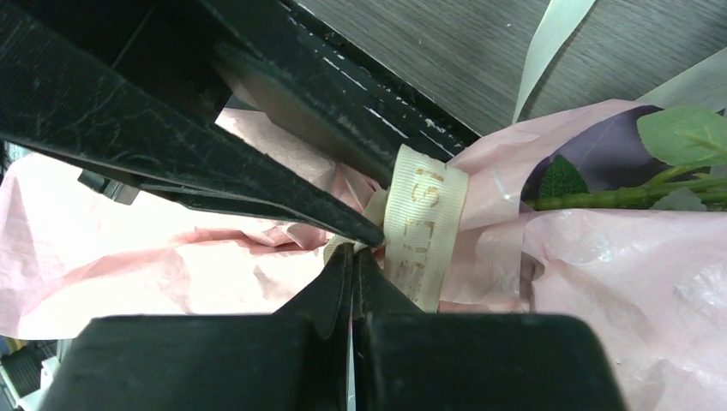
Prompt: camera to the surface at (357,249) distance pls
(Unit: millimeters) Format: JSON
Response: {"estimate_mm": 138}

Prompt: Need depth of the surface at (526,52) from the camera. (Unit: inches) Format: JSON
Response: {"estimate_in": 7.9}

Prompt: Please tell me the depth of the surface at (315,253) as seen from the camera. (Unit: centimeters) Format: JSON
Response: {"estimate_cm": 16.4}

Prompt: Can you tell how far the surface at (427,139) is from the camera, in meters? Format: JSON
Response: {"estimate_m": 0.241}

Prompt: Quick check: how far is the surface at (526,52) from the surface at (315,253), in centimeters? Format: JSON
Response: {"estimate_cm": 15.7}

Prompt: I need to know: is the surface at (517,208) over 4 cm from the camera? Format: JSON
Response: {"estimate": true}

